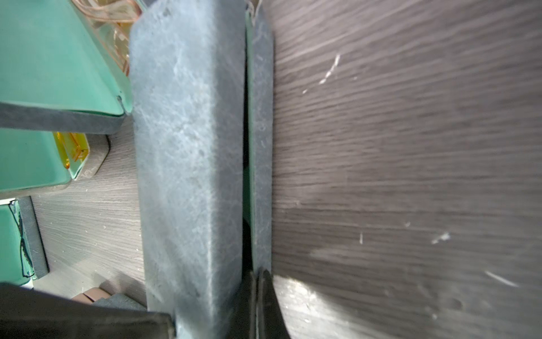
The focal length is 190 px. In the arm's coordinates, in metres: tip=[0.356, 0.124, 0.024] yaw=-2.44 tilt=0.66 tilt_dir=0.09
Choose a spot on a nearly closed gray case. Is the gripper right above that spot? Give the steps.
Nearly closed gray case: pixel (187, 146)
Going straight down, the gripper lands at: (265, 278)
Gap right in the picture ≈ -0.019 m
Gap up in the picture ≈ 0.062 m
Picture right, in the arm's axes = (cos(yaw), sin(yaw)) = (cos(-2.44), sin(-2.44)) = (-0.764, -0.645)
Picture up, in the arm's axes = (-sin(yaw), cos(yaw)) = (0.645, -0.764)
Move = gap right × picture right + gap up × picture up = -0.019 × (-0.764, -0.645) + 0.062 × (0.645, -0.764) = (0.055, -0.035) m
Target = tip + move = (0.356, 0.124) + (0.055, -0.035) = (0.411, 0.089) m
Length of the move = √(0.055² + (-0.035)²) = 0.065 m
Lined up (within 0.02 m)? 0.065 ≥ 0.02, so no
